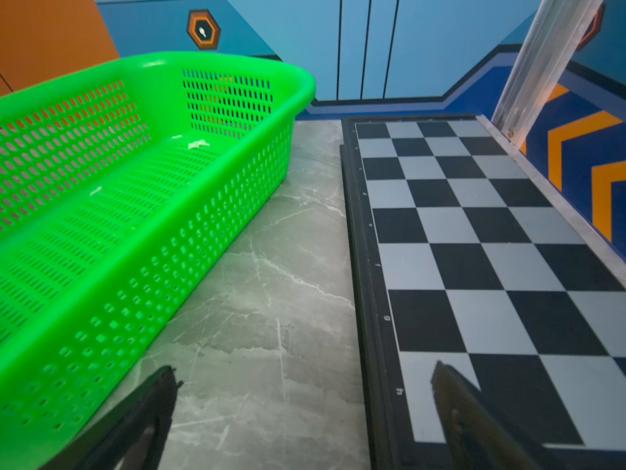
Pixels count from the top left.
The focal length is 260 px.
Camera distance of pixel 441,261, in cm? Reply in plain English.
The depth of pixel 441,261 is 18.4 cm.
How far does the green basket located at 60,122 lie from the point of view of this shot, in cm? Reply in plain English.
The camera is separated from the green basket located at 60,122 by 27.2 cm.
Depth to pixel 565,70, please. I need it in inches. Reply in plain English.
Pixel 565,70 is at a depth of 13.2 in.
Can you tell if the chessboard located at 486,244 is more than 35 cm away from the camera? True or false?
False.
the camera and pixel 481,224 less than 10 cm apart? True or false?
False.
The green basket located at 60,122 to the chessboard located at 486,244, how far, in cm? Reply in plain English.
The segment joining the green basket located at 60,122 and the chessboard located at 486,244 has a length of 42.0 cm.
